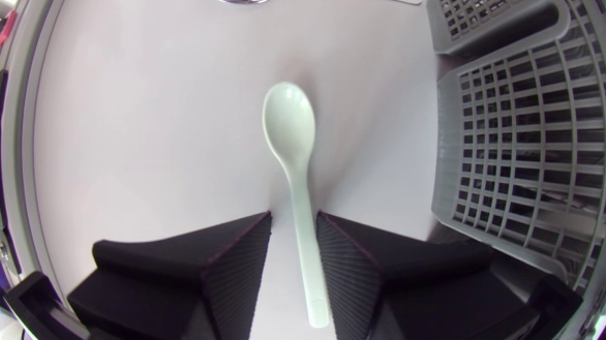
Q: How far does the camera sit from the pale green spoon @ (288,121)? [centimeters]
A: About 11.0 centimeters.
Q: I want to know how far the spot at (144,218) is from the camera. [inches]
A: About 4.3 inches.
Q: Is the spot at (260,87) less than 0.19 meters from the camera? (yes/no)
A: Yes.
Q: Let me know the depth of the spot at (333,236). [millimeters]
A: About 79 millimeters.
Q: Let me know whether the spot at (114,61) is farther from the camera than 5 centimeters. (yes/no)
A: Yes.
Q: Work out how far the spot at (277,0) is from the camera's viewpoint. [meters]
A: About 0.106 meters.
